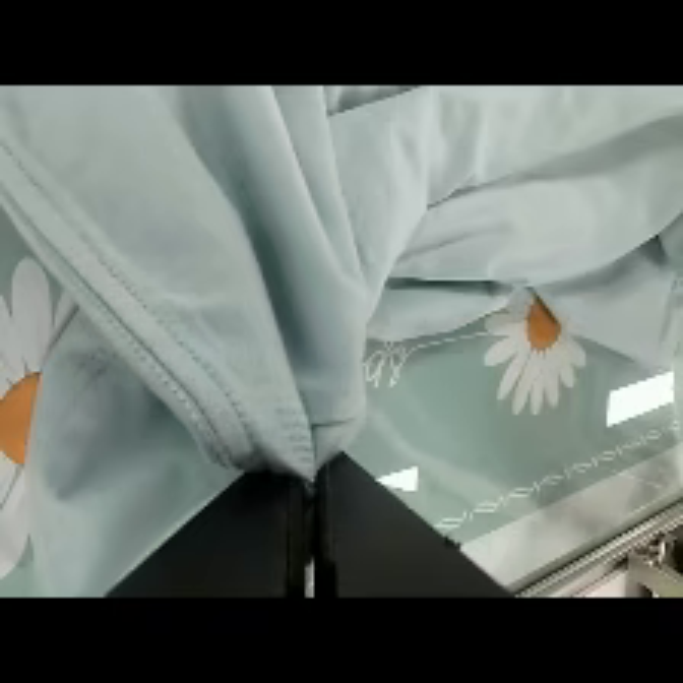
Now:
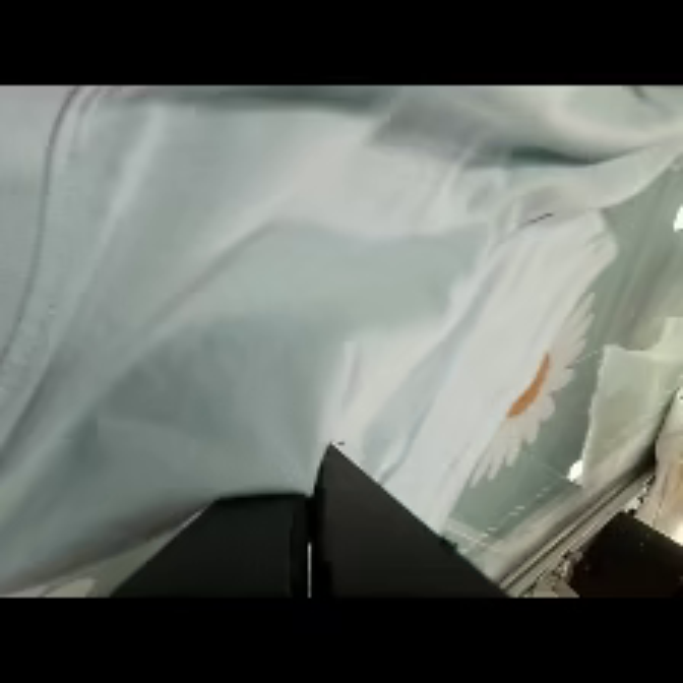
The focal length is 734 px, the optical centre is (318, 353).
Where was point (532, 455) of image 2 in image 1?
[572, 400]
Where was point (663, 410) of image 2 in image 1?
out of view
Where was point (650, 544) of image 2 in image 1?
out of view
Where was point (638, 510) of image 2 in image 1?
out of view
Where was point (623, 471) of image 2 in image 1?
out of view
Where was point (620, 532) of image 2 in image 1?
out of view
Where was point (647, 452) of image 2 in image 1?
out of view
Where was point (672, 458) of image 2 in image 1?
out of view
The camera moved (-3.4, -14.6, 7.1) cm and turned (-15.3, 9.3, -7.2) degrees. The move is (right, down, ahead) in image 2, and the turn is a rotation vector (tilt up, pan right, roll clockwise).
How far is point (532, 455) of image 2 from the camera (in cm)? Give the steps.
Match in image 1: (572, 400)
Lens distortion: small
With the camera's turn undone = (572, 400) rotated by (15.3, -9.3, 7.2) degrees = (451, 228)
Parallax in y = 228 - 455 = -227 px
Pixels from centre = 228 - 353 = -125 px
Depth = (focal length * move down - pixels from centre * move ahead) / parallax = (734 * (-14.6) - (-125) * 7.1) / (-227) = (-10716.4 - (-887.5)) / (-227) = -9828.9 / (-227) = 43.3 cm
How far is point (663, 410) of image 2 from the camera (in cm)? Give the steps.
Match in image 1: out of view, so can't triangulate
Estimated depth: about 63.0 cm
